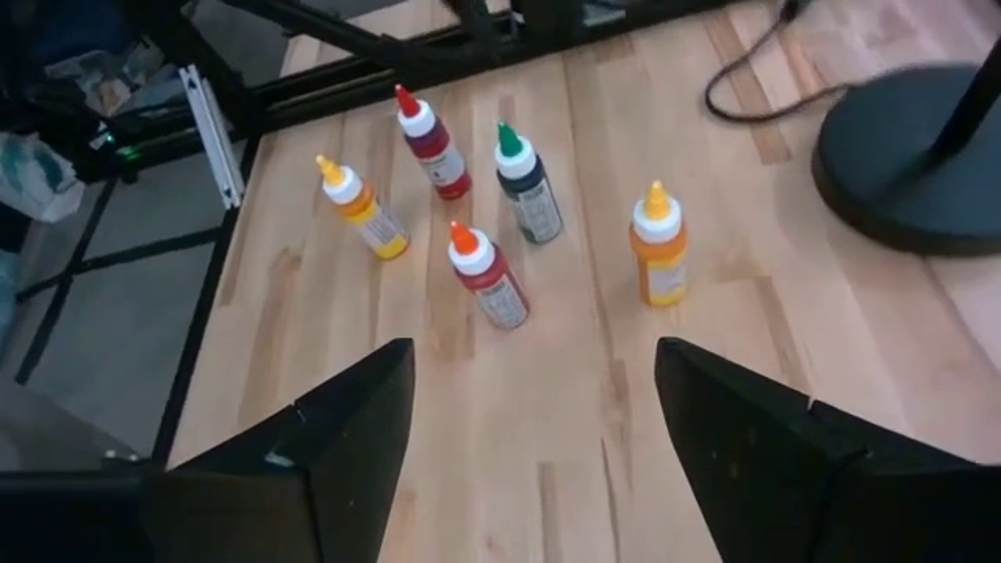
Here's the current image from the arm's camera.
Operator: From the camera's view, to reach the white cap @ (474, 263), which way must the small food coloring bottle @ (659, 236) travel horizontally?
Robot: left
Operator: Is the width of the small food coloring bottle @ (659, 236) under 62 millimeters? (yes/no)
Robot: yes
